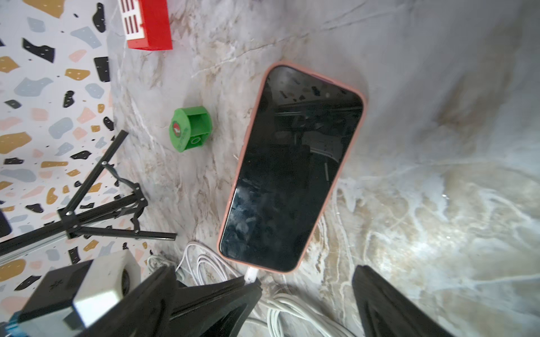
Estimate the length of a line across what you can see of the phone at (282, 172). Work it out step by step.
Physical span ~ 7.1 cm
Edge pixels: (240, 156), (331, 192)
Apparent span = sqrt((331 - 240)**2 + (192 - 156)**2) = 98 px
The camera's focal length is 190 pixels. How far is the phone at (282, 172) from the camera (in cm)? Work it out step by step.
Distance from the camera = focal length * physical span / apparent span = 190 * 7.1 / 98 = 13.8 cm
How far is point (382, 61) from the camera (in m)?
0.121
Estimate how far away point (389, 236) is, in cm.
14.9
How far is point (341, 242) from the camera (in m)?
0.178
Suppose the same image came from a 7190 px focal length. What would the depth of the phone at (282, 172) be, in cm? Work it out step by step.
Distance from the camera = focal length * physical span / apparent span = 7190 * 7.1 / 98 = 520.9 cm
